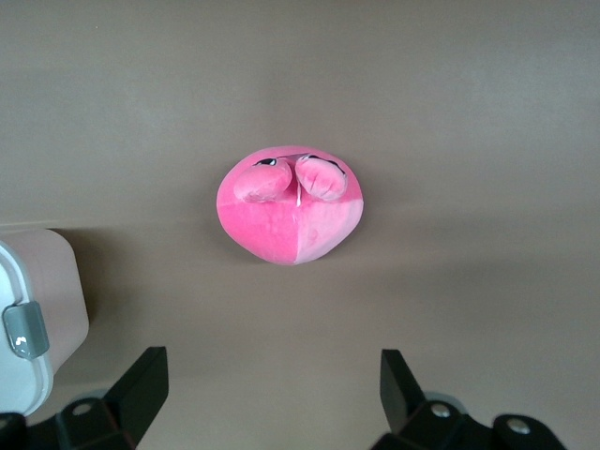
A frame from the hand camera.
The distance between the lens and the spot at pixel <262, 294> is 566mm.
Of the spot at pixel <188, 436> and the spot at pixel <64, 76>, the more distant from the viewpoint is the spot at pixel <188, 436>.
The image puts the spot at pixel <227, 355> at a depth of 586mm.
